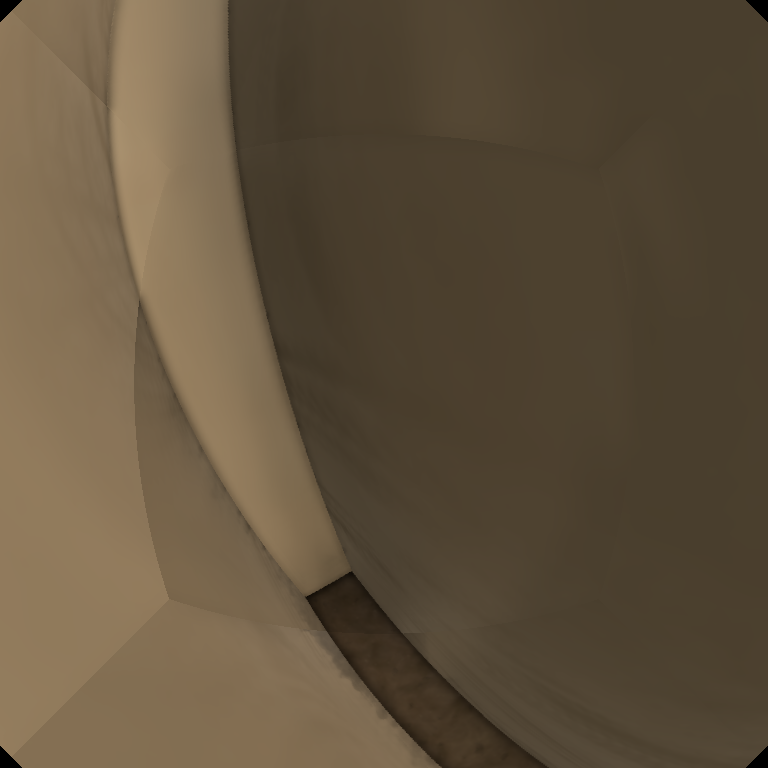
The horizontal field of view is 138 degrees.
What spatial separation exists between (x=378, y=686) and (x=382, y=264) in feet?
2.825

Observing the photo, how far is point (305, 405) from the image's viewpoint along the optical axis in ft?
1.336

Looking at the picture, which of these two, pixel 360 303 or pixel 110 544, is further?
pixel 360 303

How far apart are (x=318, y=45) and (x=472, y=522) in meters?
0.303

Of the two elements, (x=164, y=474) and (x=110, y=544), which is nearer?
(x=110, y=544)

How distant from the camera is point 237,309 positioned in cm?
38.5

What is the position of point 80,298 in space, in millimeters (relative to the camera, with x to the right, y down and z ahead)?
(-173, -49, 117)

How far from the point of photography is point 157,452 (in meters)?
0.191

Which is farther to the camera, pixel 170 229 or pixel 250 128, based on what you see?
pixel 170 229

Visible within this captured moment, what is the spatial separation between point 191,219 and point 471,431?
1.266 feet

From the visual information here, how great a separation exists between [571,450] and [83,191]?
13.05 inches

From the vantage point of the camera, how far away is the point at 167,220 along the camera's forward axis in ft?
0.927

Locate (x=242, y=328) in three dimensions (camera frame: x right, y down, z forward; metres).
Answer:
(-0.193, -0.076, 0.400)

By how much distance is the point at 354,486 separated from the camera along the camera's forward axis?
0.362 m

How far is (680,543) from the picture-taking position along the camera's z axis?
2.54 inches

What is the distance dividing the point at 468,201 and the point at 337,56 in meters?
0.122

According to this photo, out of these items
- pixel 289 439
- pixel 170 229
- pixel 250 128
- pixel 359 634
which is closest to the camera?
pixel 250 128

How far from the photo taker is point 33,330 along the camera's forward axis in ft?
0.211

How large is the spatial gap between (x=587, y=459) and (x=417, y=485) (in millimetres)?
139

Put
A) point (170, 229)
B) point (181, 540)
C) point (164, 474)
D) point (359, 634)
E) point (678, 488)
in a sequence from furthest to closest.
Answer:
1. point (359, 634)
2. point (170, 229)
3. point (164, 474)
4. point (181, 540)
5. point (678, 488)

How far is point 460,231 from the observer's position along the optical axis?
10.5cm

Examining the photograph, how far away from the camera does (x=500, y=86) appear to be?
2.45 inches

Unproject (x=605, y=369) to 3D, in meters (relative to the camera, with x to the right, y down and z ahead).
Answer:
(0.066, -0.004, 0.079)
